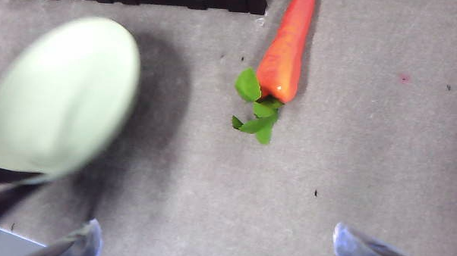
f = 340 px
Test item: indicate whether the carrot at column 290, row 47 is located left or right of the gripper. Right
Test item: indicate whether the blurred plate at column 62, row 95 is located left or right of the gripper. Left
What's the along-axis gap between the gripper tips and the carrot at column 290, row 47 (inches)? 9.0 inches
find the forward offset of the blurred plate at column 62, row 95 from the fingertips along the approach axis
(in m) 0.293 meters
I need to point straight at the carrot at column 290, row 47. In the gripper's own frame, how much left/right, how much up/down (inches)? 2.6 inches right; 2.4 inches up
